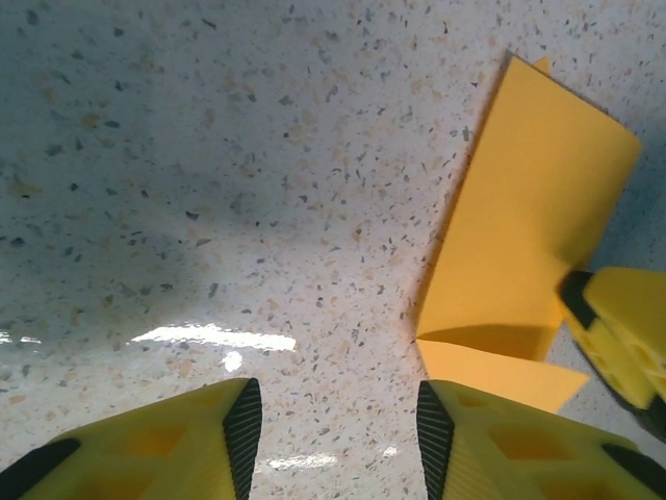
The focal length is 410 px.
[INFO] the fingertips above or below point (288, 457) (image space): above
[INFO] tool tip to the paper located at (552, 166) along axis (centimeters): 10
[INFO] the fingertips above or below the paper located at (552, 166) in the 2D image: below
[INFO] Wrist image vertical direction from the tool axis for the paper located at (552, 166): up
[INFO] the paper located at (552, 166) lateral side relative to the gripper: right
